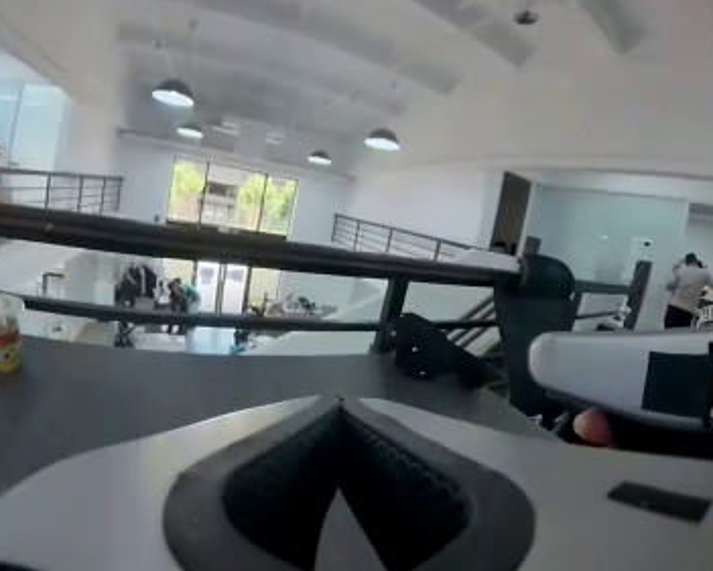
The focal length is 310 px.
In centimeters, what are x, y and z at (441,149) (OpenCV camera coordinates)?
(155.8, -241.0, 510.3)

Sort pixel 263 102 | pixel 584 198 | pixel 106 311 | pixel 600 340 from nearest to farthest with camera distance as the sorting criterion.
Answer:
pixel 600 340 < pixel 106 311 < pixel 584 198 < pixel 263 102

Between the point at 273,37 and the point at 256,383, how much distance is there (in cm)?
524.9

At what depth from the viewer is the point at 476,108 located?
4.431 meters

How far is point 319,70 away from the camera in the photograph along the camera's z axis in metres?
4.652

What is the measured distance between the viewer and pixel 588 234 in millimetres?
4818

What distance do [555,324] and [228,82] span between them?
6613 mm

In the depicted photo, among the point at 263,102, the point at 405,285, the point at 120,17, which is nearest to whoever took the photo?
the point at 405,285

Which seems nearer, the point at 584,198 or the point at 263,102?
the point at 584,198

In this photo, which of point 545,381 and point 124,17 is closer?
point 545,381

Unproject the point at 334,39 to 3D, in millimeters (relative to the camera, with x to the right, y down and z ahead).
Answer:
(-292, -3656, 3742)

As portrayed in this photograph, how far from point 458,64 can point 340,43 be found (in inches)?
74.44

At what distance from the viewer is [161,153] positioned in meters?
5.676

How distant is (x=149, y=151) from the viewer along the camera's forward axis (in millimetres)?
5552

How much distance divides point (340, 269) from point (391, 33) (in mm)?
4514

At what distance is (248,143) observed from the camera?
6.257 meters

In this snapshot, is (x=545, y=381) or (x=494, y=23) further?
(x=494, y=23)

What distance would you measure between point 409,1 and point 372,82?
223.0cm

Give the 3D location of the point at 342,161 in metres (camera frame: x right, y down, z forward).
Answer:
(-0.333, -3.069, 7.219)

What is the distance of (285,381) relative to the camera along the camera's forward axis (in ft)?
2.050

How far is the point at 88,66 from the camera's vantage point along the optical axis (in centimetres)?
299.3

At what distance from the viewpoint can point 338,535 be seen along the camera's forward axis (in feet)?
1.015

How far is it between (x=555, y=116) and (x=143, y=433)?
4885 millimetres
